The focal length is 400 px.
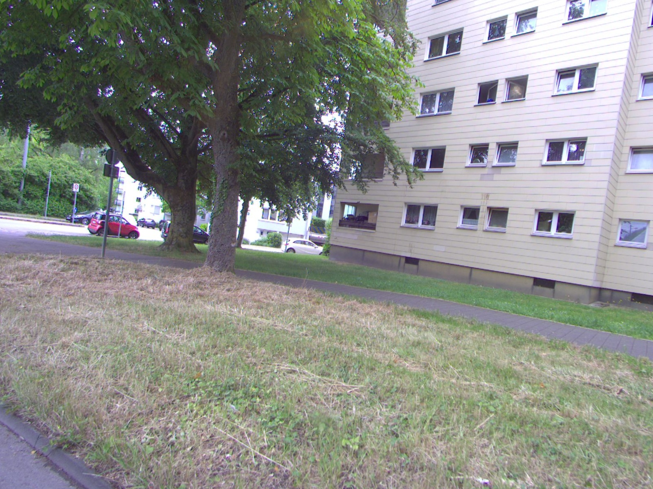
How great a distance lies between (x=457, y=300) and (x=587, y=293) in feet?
20.8

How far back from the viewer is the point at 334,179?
58.5ft

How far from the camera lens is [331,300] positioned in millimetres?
7412

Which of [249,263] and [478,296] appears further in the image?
[249,263]

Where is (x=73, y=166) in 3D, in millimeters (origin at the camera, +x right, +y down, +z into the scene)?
(-26031, -7791, 43784)

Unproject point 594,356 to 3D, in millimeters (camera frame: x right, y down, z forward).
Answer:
(4041, 1621, 5764)

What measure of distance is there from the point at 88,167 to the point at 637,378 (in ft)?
176

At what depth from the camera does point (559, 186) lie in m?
14.7

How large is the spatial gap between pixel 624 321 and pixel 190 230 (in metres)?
15.1

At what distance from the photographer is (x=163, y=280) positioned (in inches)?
297

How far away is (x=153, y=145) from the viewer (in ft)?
58.9

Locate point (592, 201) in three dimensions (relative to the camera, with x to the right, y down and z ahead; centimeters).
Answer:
(952, -150, 1381)

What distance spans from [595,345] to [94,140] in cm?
2046

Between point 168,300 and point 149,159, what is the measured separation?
15187 mm

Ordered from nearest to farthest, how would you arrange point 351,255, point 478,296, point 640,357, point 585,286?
point 640,357
point 478,296
point 585,286
point 351,255

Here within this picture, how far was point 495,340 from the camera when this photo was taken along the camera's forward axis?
226 inches

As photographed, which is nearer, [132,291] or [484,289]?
[132,291]

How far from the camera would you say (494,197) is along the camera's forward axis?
54.0 feet

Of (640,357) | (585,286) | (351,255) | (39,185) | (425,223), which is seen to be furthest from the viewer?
(39,185)

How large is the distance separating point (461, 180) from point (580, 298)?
22.1ft

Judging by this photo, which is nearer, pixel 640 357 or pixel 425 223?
pixel 640 357

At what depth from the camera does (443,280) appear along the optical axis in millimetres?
16265

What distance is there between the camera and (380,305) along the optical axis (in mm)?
8216
